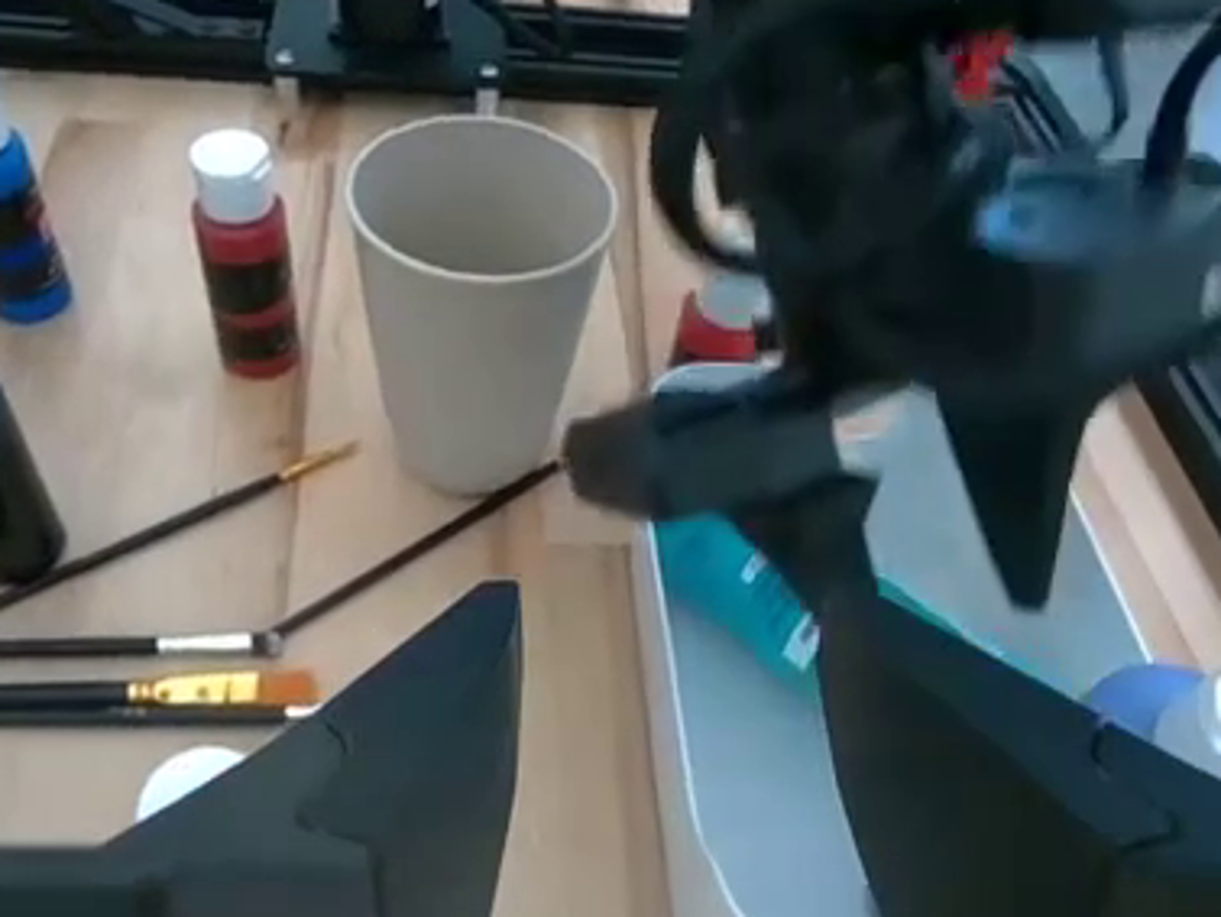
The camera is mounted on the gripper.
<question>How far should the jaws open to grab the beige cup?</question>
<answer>Around 7.3 cm.</answer>
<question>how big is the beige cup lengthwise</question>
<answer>Around 12.7 cm.</answer>
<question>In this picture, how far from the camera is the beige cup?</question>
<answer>Around 37.2 cm.</answer>
